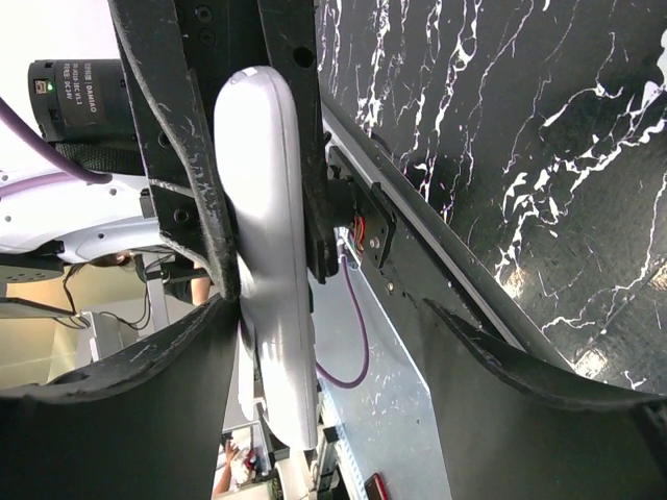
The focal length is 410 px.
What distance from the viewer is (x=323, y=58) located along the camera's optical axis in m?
0.594

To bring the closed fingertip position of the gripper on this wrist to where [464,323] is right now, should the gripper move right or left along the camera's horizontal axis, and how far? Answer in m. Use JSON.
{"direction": "right", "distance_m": 0.037}

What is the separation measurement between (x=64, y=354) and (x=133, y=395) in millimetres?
4883

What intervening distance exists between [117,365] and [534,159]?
0.267 metres

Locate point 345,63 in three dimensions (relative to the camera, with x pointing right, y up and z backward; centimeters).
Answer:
(1.0, 24.8, -52.5)

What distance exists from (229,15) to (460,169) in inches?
9.30

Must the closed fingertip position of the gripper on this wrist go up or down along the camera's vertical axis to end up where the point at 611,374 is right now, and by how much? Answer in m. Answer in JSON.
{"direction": "down", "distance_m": 0.051}

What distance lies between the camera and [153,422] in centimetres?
7.4

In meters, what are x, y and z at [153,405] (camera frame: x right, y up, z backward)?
(-0.034, -0.028, -0.074)

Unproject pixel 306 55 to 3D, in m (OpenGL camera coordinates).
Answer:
(-0.011, 0.072, -0.146)

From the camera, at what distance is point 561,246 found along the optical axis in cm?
25.7

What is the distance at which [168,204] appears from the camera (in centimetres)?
16.3

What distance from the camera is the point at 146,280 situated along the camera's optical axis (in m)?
0.819

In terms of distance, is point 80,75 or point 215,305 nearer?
point 215,305

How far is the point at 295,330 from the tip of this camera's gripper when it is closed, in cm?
2.5

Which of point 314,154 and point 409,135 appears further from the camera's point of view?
point 409,135

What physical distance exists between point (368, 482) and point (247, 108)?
0.651 meters

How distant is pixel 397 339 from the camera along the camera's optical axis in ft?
1.577

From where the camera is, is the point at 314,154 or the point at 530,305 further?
the point at 530,305

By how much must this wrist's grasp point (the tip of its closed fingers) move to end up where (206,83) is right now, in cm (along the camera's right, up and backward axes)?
(-4.9, 8.5, -0.7)

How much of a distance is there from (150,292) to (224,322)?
2.548 ft

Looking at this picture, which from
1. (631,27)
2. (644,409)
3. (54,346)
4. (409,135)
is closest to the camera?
(644,409)

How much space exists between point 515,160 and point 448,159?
0.077m

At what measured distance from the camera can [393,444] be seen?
0.531 metres

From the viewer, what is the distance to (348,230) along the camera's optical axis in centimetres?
58.5

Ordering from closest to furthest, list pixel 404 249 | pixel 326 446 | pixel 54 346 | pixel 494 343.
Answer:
pixel 494 343, pixel 404 249, pixel 326 446, pixel 54 346

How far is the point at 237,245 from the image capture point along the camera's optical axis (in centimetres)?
11.8
